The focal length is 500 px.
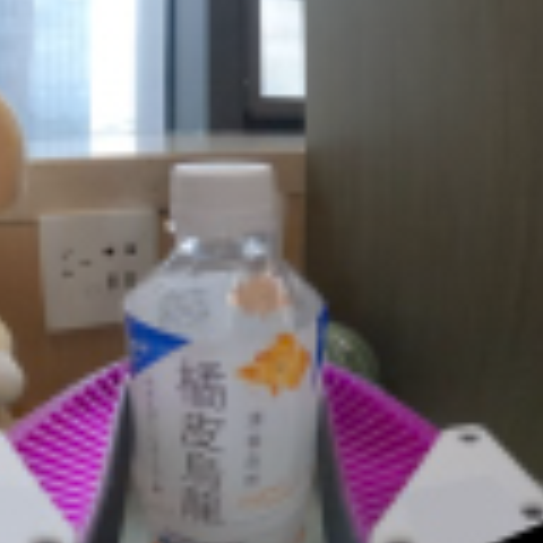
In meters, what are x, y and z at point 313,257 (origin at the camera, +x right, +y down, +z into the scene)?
(0.038, -0.012, 0.439)

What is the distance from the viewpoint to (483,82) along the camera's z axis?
27.0 cm

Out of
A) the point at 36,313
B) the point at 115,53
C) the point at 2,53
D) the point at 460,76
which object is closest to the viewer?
the point at 460,76

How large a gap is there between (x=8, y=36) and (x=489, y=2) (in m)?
0.864

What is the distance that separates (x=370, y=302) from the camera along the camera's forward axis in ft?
1.292

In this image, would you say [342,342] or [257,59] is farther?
[257,59]

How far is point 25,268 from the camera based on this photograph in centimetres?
31.7

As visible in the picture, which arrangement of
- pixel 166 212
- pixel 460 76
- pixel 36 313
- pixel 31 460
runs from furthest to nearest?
1. pixel 166 212
2. pixel 36 313
3. pixel 460 76
4. pixel 31 460

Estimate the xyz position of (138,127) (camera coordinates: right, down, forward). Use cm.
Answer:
(-28.0, -30.0, 98.6)

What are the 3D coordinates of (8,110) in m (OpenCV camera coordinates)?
(-0.135, -0.079, 0.219)

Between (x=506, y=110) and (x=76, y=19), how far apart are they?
2.876ft

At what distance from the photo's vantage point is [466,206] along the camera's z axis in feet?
0.995

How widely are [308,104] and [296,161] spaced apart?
0.050 meters

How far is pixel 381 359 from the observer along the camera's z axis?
15.53 inches

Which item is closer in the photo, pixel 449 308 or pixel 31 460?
pixel 31 460

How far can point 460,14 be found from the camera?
267mm

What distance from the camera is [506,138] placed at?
0.268 metres

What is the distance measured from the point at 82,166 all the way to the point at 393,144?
0.222 m

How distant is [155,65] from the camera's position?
3.179 feet

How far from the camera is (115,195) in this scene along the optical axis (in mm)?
340

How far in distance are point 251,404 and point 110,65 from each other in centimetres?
96.3

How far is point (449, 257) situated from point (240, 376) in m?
0.244
